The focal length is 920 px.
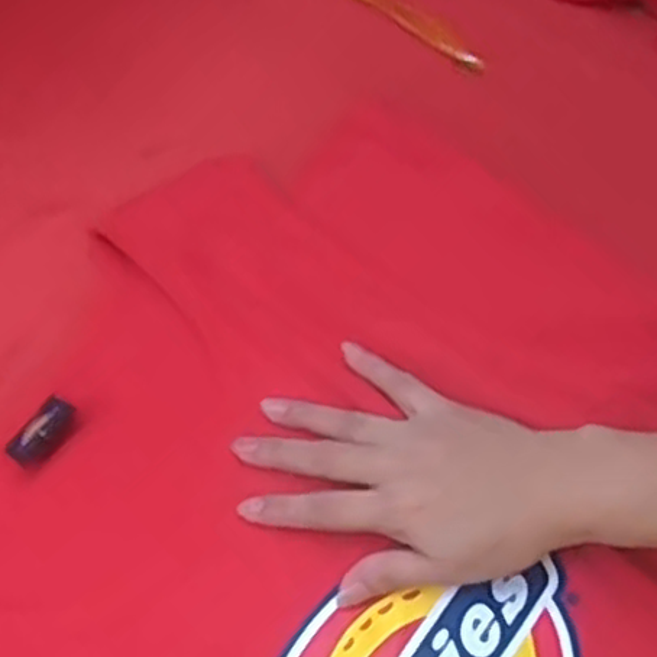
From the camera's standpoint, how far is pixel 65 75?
59.0 centimetres

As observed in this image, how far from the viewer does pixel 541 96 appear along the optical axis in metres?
0.568

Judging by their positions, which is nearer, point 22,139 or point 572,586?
point 572,586

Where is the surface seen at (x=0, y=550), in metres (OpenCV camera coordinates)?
(-0.164, 0.111, 0.444)

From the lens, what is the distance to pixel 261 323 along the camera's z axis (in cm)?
49.6

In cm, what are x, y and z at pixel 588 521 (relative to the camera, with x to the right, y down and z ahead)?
(11.6, 8.7, 40.7)

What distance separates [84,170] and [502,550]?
0.325 meters

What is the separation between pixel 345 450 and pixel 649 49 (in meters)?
0.313

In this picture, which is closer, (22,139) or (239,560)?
(239,560)

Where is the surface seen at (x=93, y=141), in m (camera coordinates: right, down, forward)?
(-0.142, -0.112, 0.561)

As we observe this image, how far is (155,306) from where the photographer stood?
1.642ft

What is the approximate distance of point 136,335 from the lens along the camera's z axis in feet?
1.619

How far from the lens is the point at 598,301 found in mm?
495

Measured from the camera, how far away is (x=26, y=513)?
0.453m

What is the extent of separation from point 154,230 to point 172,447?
0.416ft

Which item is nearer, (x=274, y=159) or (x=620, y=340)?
(x=620, y=340)

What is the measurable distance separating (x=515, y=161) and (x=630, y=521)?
0.750 ft

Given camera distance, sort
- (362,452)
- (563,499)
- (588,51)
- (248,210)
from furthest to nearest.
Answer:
(588,51)
(248,210)
(362,452)
(563,499)

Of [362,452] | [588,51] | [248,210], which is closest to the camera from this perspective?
[362,452]

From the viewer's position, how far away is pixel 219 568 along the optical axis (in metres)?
0.450

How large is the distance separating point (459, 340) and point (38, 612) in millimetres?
255

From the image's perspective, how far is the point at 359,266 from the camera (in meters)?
0.506

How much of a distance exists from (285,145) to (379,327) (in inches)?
5.12
